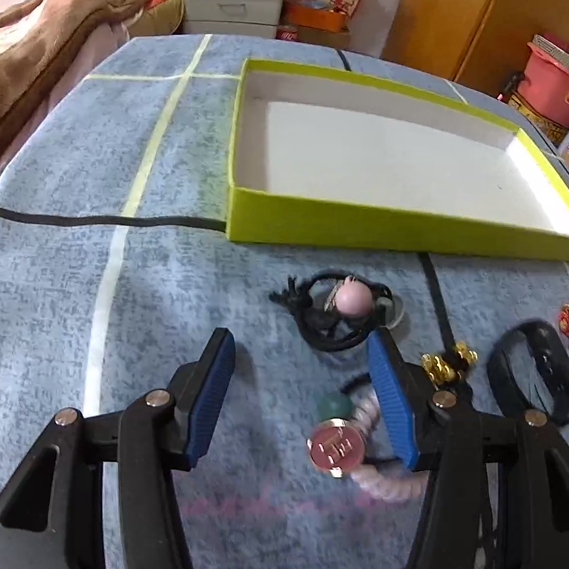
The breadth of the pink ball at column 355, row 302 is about 0.6 in.
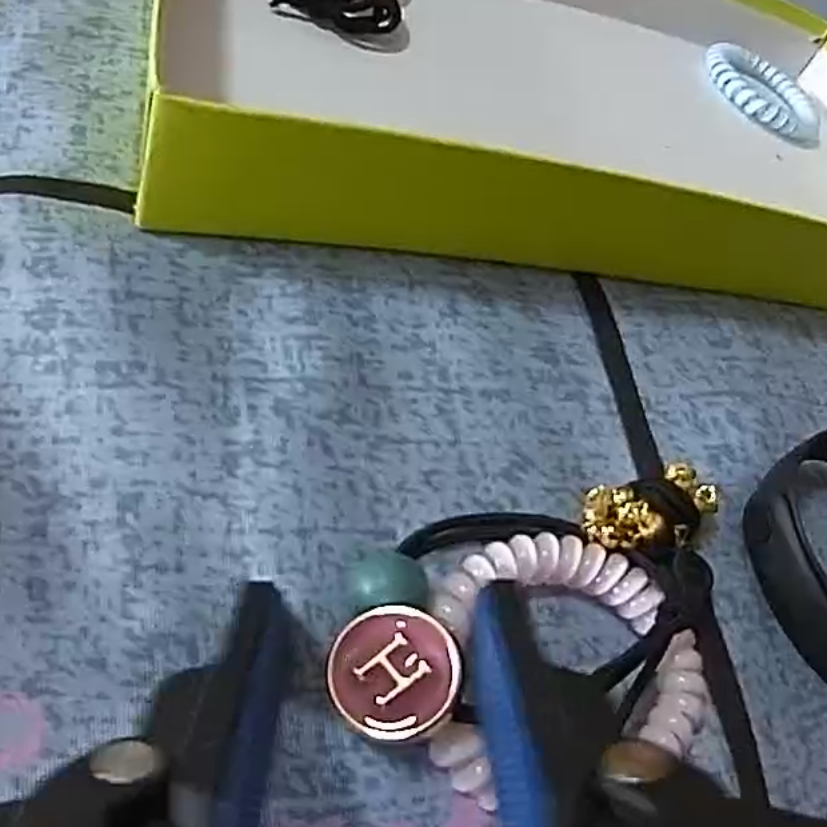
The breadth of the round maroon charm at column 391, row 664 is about 0.8 in.
